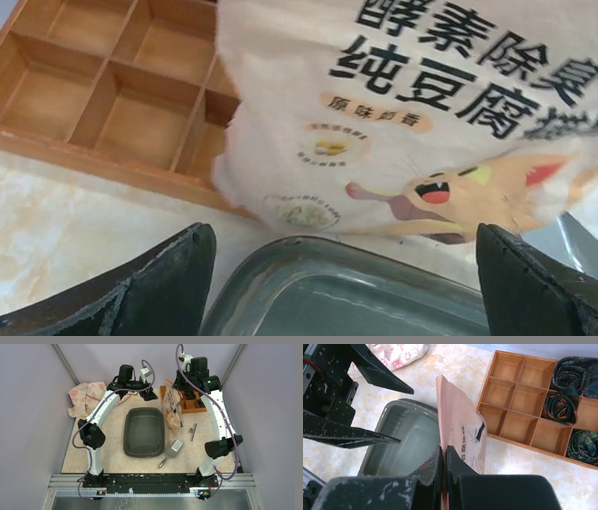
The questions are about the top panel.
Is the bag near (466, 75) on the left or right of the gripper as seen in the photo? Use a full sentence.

With the gripper as reference, the bag near (466, 75) sits to the right.

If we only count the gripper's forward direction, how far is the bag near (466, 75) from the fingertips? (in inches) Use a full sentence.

Looking down the gripper's axis, the fingertips are behind the bag near (466, 75) by 2.7 inches.

